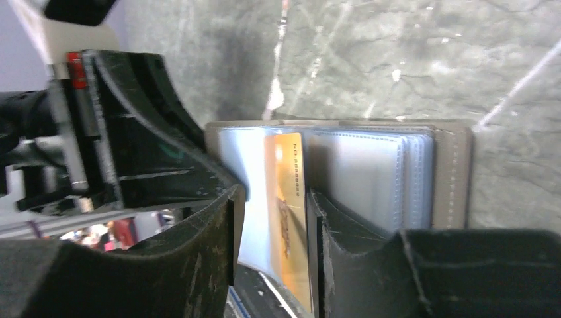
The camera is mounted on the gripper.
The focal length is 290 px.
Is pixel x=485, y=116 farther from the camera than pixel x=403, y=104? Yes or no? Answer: no
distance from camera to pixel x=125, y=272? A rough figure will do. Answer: 5 centimetres
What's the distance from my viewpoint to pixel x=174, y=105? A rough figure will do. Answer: 21 centimetres
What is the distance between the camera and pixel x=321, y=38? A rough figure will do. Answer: 15 centimetres
